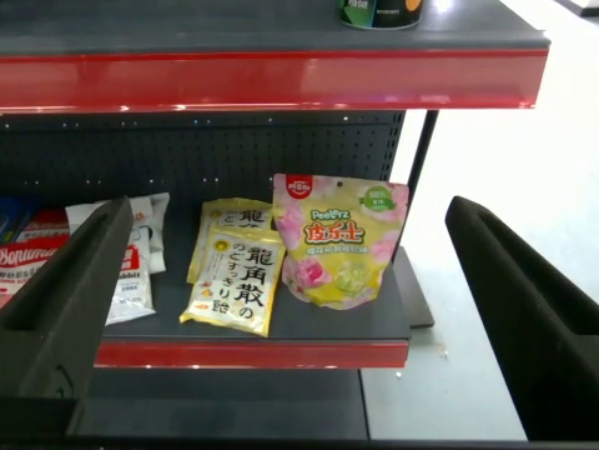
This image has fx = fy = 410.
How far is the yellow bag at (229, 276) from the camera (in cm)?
63.3
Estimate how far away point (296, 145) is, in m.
0.706
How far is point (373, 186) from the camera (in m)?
0.507
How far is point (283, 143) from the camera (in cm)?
70.3
